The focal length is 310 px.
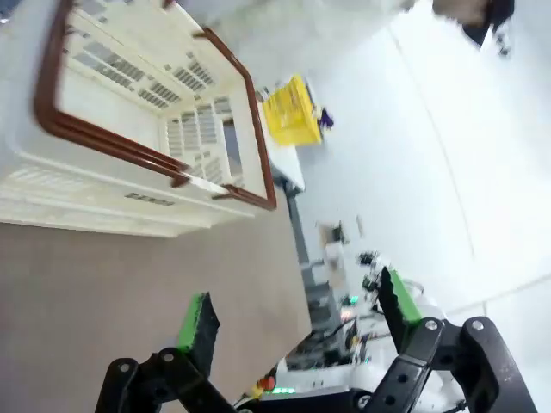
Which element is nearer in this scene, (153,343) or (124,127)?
(153,343)

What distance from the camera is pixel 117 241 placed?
1.332 feet

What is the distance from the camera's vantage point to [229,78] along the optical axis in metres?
0.50

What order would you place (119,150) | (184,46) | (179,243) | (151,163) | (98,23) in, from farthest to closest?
(179,243) → (184,46) → (98,23) → (151,163) → (119,150)

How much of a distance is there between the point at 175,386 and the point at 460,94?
5.49 meters

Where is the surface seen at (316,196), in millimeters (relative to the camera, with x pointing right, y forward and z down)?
(662, 5080, -256)

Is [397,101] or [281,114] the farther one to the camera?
[397,101]

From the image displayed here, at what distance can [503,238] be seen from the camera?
3831mm

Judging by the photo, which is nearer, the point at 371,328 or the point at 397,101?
the point at 371,328

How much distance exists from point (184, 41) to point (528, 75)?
5.92 metres

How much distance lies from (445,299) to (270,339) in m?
4.28

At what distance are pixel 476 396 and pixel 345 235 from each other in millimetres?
3257

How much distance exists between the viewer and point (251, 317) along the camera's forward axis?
74.2 centimetres

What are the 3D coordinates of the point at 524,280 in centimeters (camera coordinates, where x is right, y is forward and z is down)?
(381.2, 360.8, 104.1)

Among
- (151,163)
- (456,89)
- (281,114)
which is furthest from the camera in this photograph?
(456,89)

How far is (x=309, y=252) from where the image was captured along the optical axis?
4.88 m

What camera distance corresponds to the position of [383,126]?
4704 millimetres

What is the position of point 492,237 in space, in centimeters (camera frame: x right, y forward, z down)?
(326.1, 391.1, 37.6)

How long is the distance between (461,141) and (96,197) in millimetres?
5115

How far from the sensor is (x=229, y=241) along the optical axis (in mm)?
740

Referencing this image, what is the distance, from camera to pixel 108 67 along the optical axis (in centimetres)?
38.9

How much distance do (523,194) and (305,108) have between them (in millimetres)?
4448

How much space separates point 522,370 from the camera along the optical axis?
11.070 feet
